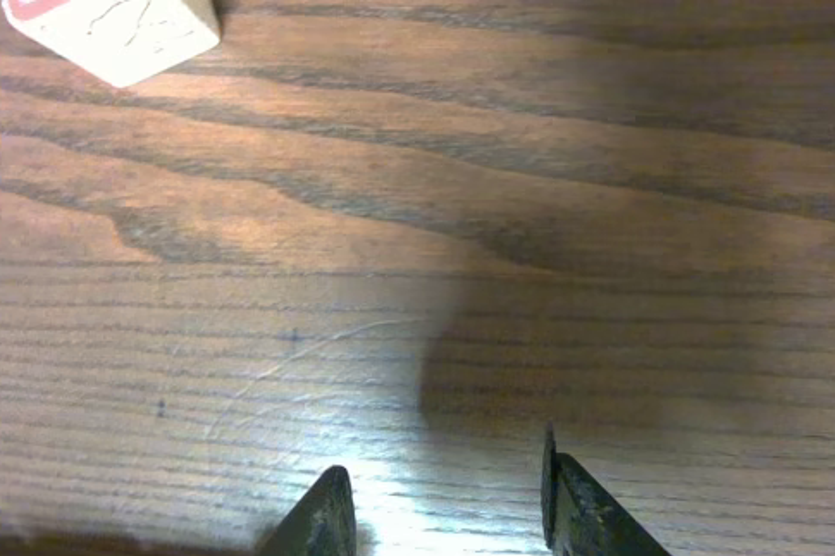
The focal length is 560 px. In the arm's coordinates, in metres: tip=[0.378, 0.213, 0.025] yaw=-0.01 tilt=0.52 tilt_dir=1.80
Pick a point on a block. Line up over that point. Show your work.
Block: pixel (126, 40)
Spot straight below the gripper: (456, 471)
Offset right in the image: about -0.072 m
Offset up in the image: about 0.095 m
Image right, in the arm's axes = (cos(yaw), sin(yaw)) = (cos(-0.01), sin(-0.01)) = (1.000, -0.010)
Image up, in the arm's axes = (-sin(yaw), cos(yaw)) = (0.010, 1.000)
Move = offset right * image right + offset up * image up = -0.072 * (1.000, -0.010) + 0.095 * (0.010, 1.000) = (-0.071, 0.096) m
New position = tip + move = (0.378, 0.213) + (-0.071, 0.096) = (0.307, 0.309) m
Length of the move = sqrt((-0.071)^2 + 0.096^2) = 0.119 m
Lined up to begin with (within 0.02 m)? 0.119 >= 0.02, so no
